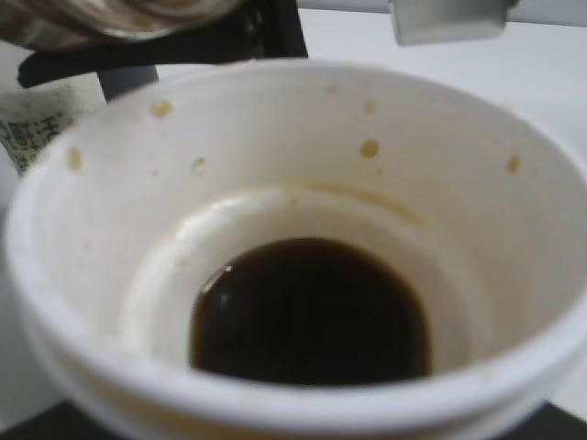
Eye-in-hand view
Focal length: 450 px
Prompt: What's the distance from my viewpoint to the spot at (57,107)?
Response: Approximately 221 millimetres.

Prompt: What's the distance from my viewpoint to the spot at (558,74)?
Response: Approximately 431 millimetres.

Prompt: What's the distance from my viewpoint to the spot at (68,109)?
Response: Approximately 225 millimetres.

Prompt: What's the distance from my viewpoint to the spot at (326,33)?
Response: Approximately 527 millimetres.

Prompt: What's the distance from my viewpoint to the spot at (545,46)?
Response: Approximately 483 millimetres.

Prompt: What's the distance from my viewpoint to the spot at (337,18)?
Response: Approximately 564 millimetres.

